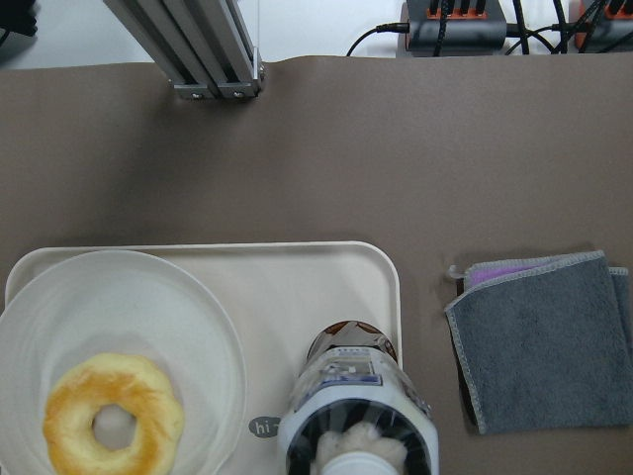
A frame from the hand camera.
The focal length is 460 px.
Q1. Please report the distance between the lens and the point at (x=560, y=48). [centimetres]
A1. ~41.7 cm

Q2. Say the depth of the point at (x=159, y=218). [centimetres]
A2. ~36.8 cm

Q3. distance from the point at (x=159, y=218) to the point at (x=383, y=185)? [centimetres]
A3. ~18.1 cm

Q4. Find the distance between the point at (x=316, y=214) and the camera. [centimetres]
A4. ~36.3 cm

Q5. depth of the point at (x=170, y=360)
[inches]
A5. ~13.9 in

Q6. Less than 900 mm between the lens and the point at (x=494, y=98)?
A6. yes

